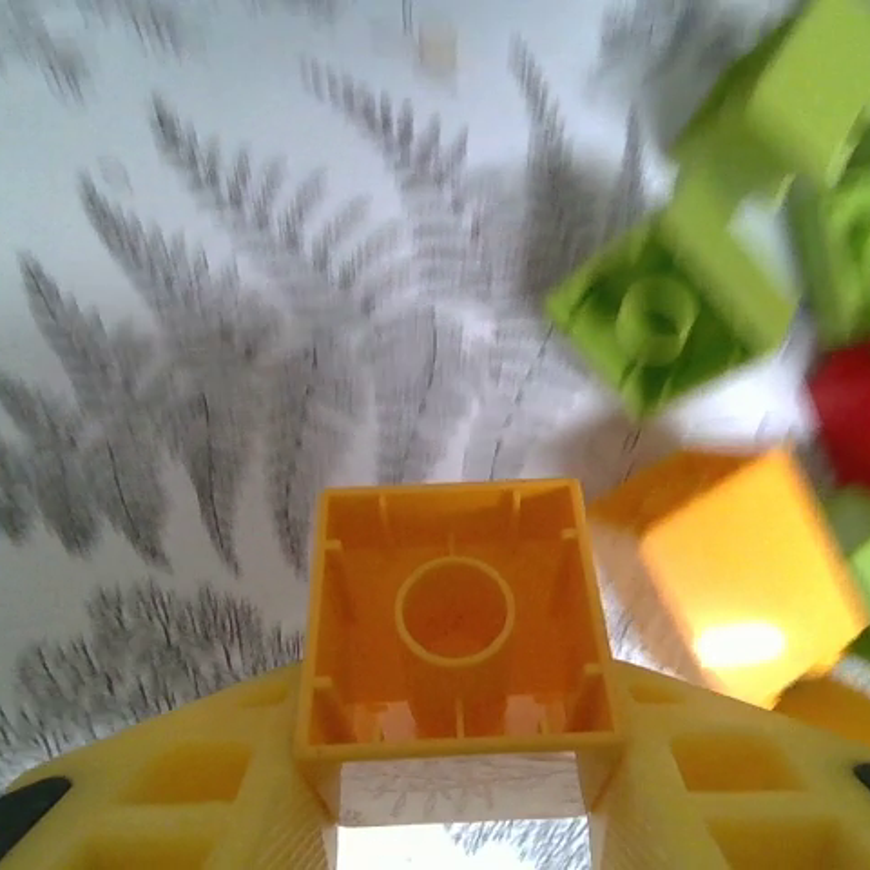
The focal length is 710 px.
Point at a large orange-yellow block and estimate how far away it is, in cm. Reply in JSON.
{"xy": [724, 562], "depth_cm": 12.1}
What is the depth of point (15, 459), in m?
0.128
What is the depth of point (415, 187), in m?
0.142
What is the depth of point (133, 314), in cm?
13.2
